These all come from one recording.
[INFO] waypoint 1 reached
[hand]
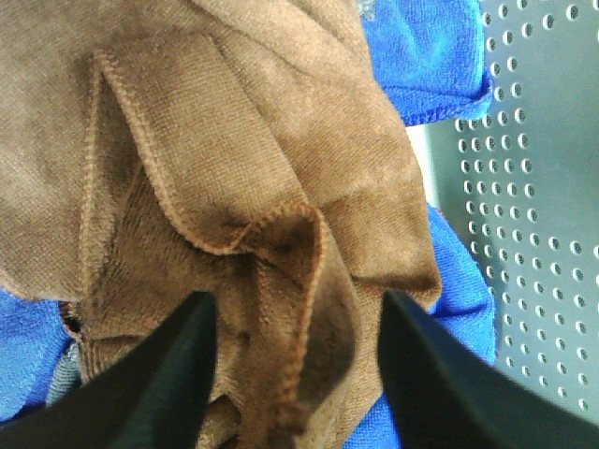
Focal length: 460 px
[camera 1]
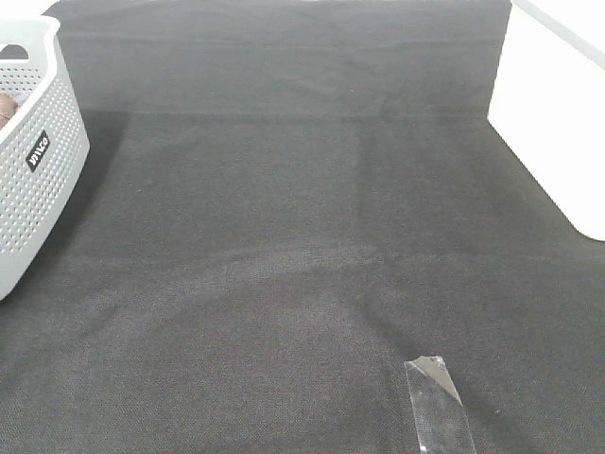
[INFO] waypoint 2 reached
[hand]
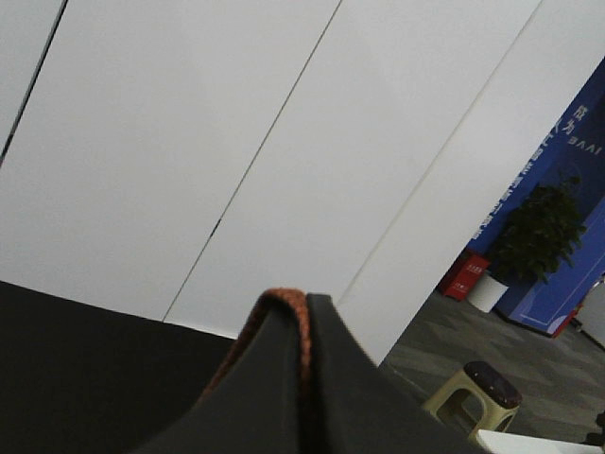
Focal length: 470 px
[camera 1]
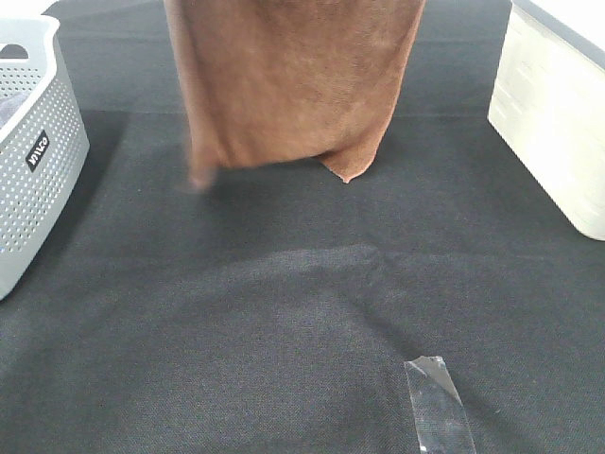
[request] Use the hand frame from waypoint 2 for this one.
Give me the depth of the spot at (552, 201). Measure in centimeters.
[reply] 500.3
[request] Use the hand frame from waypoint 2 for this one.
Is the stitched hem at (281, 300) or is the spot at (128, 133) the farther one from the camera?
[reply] spot at (128, 133)
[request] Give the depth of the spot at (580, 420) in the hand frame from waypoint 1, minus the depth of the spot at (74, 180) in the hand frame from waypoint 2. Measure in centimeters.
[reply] -81.5
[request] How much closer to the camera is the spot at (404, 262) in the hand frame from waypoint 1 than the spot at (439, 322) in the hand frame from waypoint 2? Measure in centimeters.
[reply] 418.7
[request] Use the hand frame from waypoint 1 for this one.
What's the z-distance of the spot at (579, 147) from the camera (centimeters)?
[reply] 16.0
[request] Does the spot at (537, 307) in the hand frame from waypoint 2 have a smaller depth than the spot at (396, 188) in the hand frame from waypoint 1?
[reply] no
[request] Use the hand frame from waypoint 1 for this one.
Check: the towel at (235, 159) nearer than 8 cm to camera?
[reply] no
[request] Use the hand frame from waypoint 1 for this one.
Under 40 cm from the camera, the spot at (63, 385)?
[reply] yes
